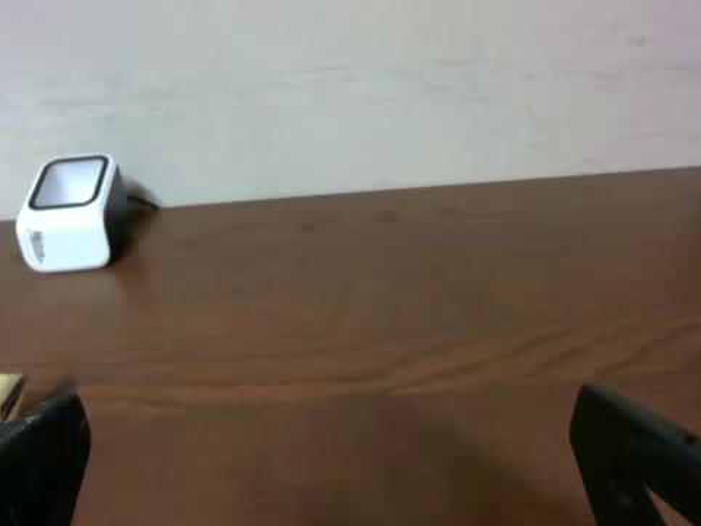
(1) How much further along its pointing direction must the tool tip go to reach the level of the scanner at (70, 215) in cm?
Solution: 35.8cm in the pointing direction.
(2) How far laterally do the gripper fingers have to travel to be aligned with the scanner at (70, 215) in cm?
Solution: Something like 24.4cm to the left.
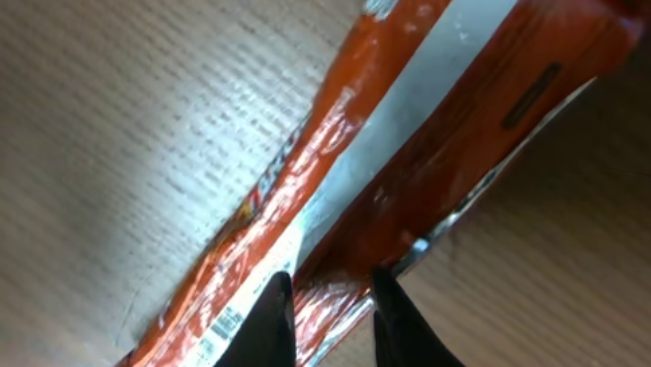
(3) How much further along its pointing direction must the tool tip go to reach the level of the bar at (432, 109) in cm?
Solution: 1.4cm in the pointing direction.
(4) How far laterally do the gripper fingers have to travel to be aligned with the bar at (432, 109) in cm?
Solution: Something like 2.4cm to the right.
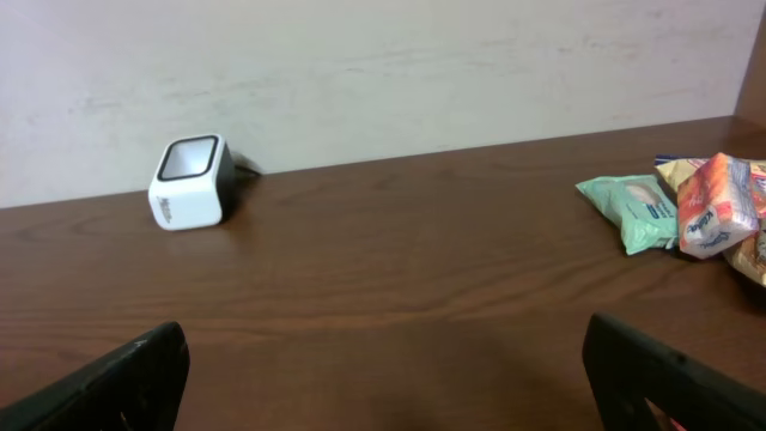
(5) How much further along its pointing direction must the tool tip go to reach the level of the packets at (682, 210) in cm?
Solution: 24.9cm in the pointing direction.
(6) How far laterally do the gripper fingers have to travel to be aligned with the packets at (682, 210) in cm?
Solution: Something like 27.3cm to the right.
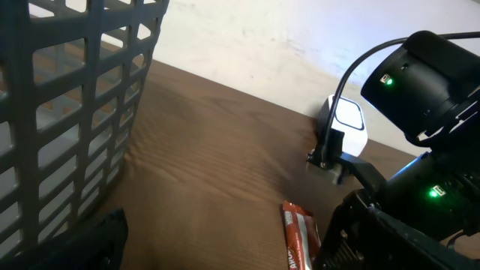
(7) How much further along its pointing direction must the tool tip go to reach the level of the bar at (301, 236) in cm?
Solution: 13.5cm in the pointing direction.
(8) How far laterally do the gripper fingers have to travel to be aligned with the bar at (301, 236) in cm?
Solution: Something like 7.1cm to the right.
